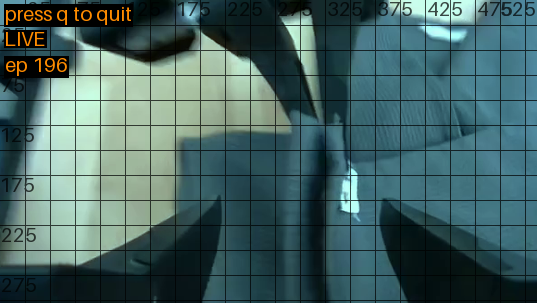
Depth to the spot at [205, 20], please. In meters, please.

0.109

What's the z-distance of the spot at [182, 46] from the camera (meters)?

0.156

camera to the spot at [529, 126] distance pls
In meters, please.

0.200

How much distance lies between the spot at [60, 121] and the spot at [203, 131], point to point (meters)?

0.099

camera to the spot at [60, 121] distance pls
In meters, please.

0.207

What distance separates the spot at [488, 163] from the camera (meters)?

0.181

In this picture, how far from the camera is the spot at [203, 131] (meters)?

0.214

